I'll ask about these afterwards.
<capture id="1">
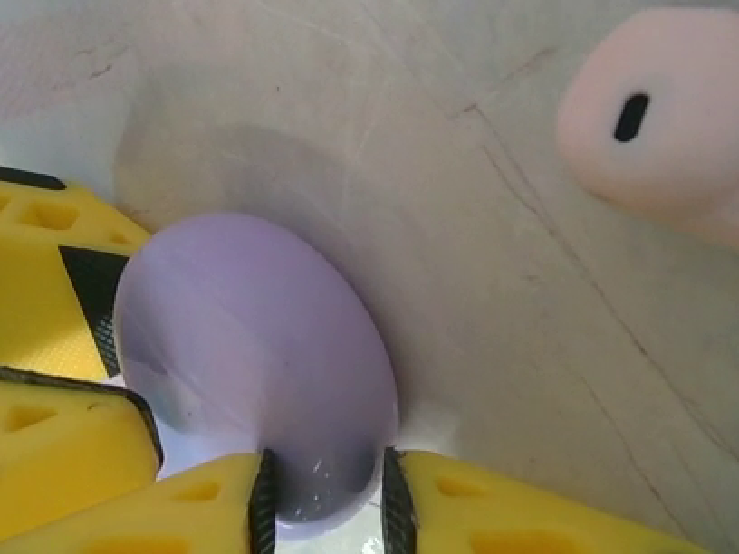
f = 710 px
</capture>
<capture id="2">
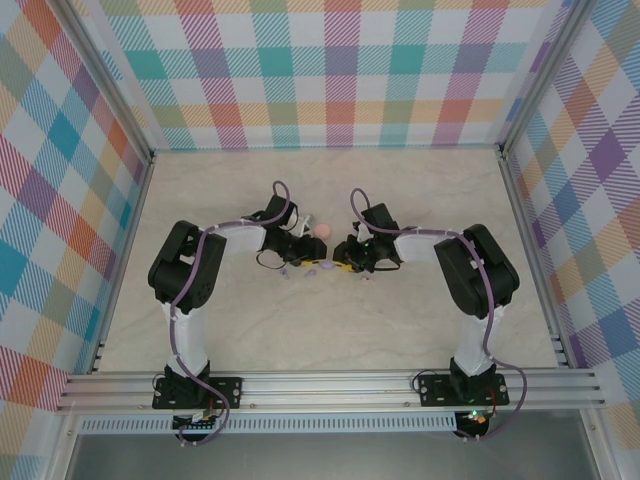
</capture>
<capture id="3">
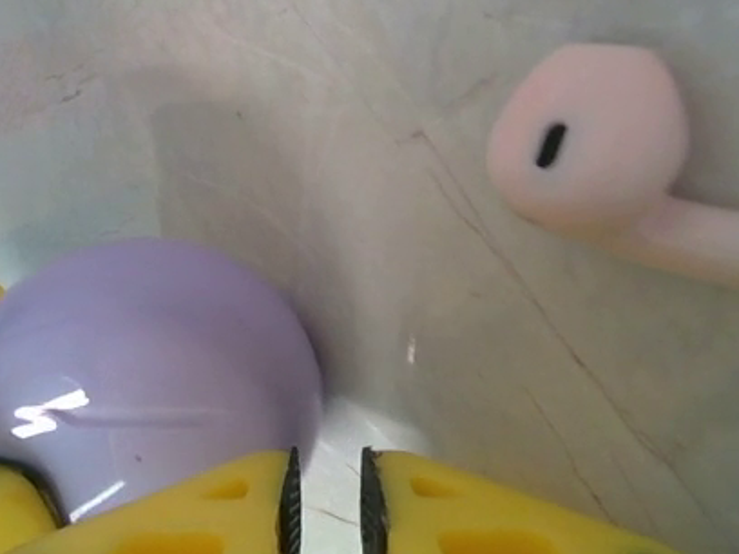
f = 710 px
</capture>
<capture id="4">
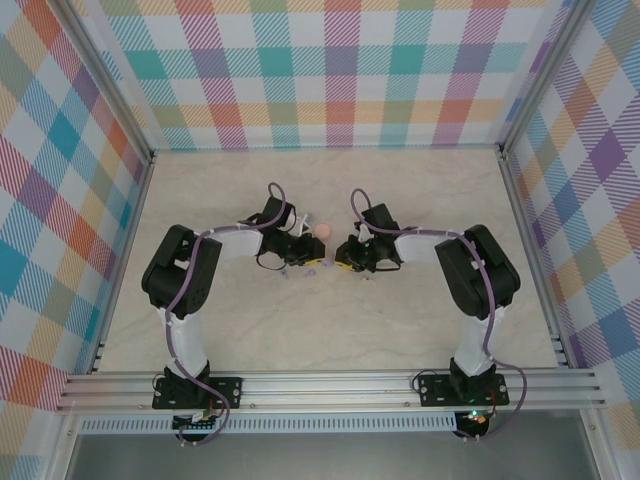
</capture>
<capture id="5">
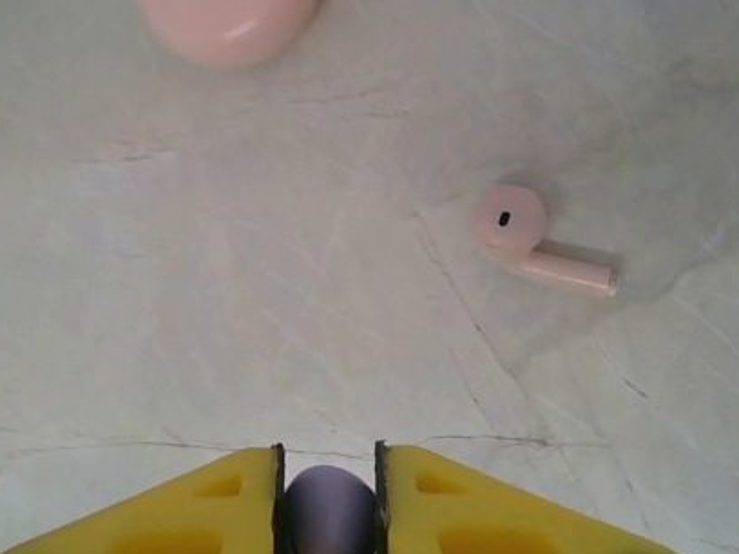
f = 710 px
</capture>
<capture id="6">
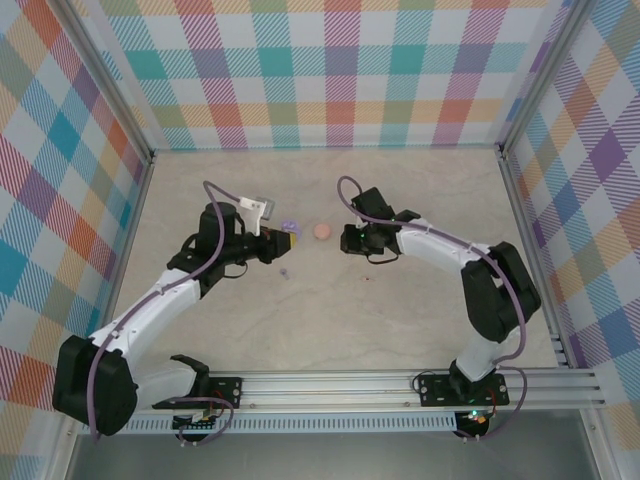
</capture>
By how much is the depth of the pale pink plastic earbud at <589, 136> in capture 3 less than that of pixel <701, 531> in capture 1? 22mm
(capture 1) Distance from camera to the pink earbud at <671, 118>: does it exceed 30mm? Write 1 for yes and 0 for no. 1
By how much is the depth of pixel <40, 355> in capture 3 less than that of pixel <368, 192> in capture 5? 82mm
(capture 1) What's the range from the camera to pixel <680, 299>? 68mm
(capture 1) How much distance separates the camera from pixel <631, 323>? 73mm
